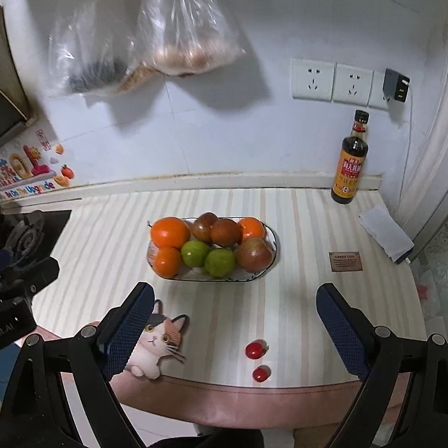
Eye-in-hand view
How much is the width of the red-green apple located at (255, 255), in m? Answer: 0.066 metres
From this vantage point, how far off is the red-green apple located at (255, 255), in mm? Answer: 384 millimetres
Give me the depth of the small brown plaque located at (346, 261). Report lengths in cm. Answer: 43.1 centimetres
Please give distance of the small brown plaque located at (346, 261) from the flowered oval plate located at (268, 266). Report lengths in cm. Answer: 17.5 centimetres
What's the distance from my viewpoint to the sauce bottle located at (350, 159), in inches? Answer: 17.0 inches
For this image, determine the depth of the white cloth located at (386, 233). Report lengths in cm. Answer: 44.1 centimetres
